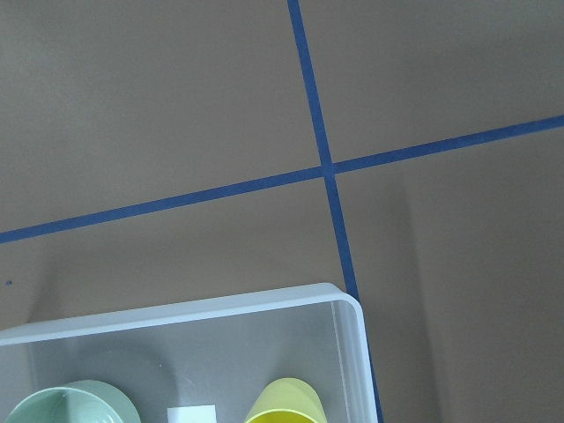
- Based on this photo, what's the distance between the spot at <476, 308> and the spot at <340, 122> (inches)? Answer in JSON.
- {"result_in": 8.1}
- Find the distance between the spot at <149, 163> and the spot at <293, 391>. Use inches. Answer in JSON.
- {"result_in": 9.4}
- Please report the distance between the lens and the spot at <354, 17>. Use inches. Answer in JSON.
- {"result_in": 14.6}
